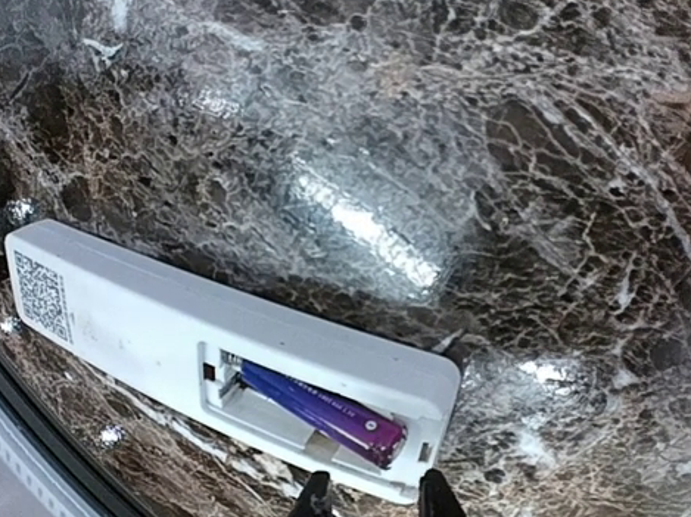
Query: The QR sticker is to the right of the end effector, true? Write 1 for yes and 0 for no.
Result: 0
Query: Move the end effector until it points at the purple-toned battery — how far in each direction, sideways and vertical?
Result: Left by 0.3 centimeters, up by 0.7 centimeters.
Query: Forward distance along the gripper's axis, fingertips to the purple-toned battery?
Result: 1.1 centimeters.
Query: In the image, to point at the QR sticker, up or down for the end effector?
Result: Up.
